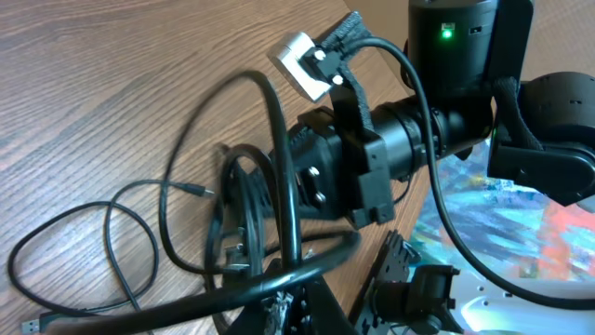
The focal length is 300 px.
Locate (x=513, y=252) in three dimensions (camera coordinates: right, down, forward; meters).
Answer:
(0.715, 0.281, 0.994)

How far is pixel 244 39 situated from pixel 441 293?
51.5 centimetres

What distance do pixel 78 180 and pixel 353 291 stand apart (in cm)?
44.0

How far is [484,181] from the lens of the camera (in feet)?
3.00

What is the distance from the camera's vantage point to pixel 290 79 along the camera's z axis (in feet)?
0.61

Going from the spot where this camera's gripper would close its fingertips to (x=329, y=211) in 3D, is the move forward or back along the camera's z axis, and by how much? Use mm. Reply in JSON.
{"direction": "forward", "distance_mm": 120}

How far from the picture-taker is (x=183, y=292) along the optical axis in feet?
1.20

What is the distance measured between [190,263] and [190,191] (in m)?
0.09

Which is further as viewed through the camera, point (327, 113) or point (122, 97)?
point (122, 97)

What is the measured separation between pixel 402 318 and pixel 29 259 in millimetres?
456

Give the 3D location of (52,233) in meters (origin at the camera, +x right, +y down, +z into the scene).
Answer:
(-0.255, 0.067, 0.309)

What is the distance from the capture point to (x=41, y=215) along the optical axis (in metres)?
0.31

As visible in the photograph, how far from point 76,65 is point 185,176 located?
0.19 meters

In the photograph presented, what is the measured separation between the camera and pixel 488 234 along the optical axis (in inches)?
39.60

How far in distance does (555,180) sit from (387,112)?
11.9cm

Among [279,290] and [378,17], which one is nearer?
[279,290]

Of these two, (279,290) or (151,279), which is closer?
(279,290)

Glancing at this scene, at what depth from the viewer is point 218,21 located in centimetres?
52.3

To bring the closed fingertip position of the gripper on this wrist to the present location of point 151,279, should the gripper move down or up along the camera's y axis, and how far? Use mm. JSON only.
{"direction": "down", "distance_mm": 96}

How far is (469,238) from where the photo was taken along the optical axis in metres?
1.04

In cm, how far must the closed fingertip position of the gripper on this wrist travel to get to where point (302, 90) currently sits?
12.5

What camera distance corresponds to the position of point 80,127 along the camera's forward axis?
35.2 cm

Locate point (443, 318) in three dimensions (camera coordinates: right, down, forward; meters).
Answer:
(0.185, 0.192, 0.382)

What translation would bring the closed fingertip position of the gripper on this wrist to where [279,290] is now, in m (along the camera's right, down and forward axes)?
(-0.004, -0.004, -0.023)

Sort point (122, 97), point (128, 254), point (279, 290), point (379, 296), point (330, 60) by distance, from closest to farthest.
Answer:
point (279, 290) → point (330, 60) → point (128, 254) → point (122, 97) → point (379, 296)

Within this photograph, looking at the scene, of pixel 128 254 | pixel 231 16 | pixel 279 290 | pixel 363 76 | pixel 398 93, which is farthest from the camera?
pixel 398 93

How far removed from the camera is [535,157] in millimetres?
192
